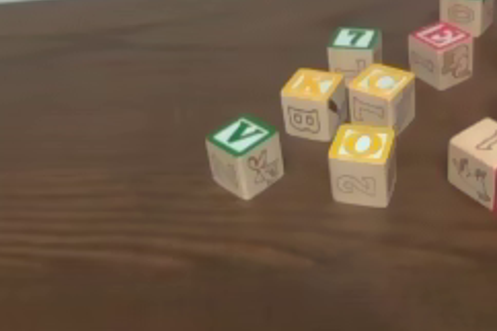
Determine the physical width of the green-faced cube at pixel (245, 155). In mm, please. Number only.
42
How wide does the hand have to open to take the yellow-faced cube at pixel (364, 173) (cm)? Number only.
3.3
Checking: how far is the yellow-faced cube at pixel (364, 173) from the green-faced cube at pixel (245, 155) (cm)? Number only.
6.2
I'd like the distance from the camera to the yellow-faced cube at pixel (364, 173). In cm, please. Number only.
33.6
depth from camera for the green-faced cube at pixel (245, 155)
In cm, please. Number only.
35.2
